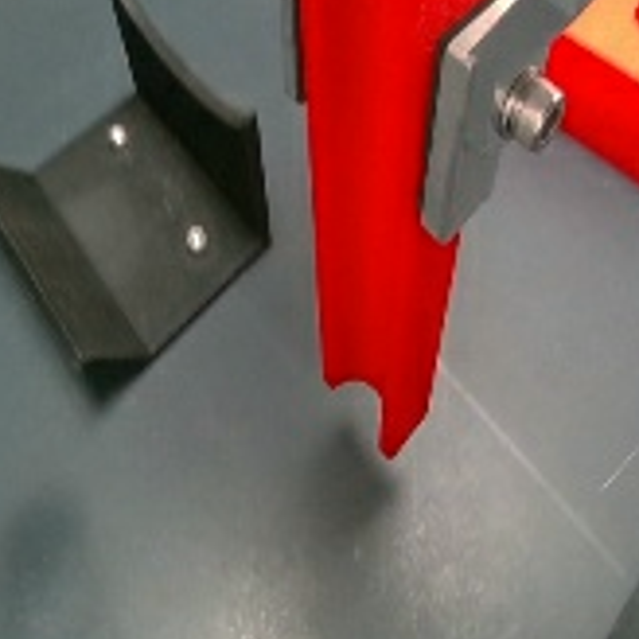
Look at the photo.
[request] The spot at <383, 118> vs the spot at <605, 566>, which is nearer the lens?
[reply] spot at <383, 118>
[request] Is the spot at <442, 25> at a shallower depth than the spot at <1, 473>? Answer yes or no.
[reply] yes
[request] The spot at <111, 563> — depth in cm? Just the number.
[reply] 27.0
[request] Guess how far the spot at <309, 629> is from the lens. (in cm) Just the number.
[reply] 25.8
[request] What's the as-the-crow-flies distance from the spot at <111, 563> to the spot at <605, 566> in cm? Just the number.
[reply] 21.2
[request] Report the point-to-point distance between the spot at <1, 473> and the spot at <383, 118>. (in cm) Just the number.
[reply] 22.8
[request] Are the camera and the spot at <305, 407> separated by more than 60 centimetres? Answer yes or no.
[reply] no
